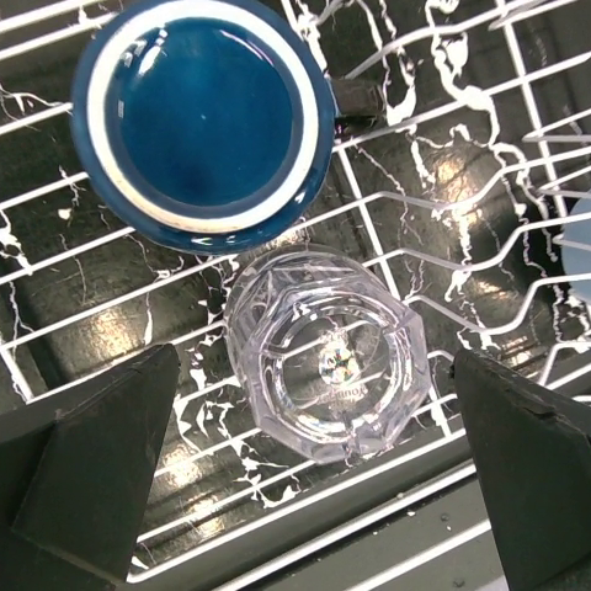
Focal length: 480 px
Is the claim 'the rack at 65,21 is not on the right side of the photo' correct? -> yes
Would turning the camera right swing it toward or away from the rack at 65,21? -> away from
